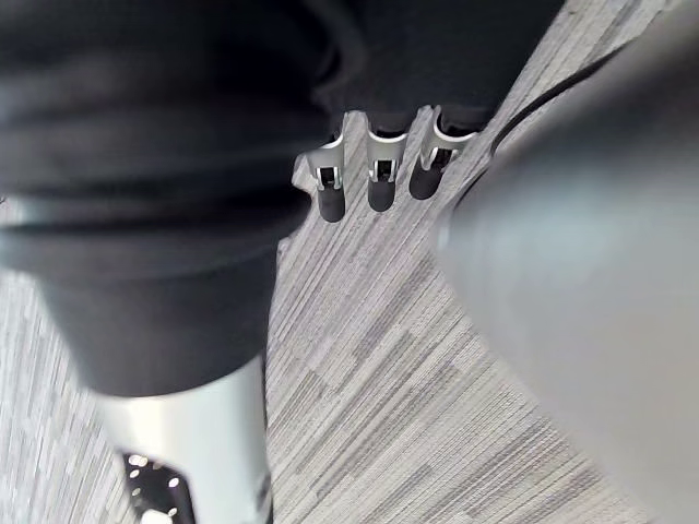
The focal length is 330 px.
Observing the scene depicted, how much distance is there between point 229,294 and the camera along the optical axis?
51 millimetres

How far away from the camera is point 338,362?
0.670m

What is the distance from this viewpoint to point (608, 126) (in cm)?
11.4

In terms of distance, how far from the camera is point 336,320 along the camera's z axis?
646mm

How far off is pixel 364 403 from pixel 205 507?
62.9 centimetres

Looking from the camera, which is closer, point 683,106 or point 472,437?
point 683,106

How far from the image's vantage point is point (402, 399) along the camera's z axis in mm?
633

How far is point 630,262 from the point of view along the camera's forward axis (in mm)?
104

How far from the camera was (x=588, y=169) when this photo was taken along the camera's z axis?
118 mm

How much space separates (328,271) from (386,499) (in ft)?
1.680

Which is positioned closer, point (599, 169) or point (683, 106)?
point (683, 106)

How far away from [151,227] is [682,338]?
0.445ft

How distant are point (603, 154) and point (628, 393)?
0.085m

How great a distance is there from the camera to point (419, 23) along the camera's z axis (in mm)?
58

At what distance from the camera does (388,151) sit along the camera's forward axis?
14.0 cm

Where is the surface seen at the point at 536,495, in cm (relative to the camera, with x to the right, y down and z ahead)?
(34.7, 39.1, 57.9)

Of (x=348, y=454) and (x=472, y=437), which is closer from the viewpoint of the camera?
(x=472, y=437)

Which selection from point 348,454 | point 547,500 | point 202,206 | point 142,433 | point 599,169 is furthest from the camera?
point 348,454

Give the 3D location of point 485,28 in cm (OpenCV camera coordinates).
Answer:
(2.3, -3.9, 5.3)

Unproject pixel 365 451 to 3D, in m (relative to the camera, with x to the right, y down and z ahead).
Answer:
(0.053, 0.377, 0.699)

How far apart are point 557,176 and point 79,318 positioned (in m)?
0.156

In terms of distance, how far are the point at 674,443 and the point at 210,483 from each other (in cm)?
14.4

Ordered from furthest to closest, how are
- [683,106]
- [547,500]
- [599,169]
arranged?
[547,500]
[599,169]
[683,106]
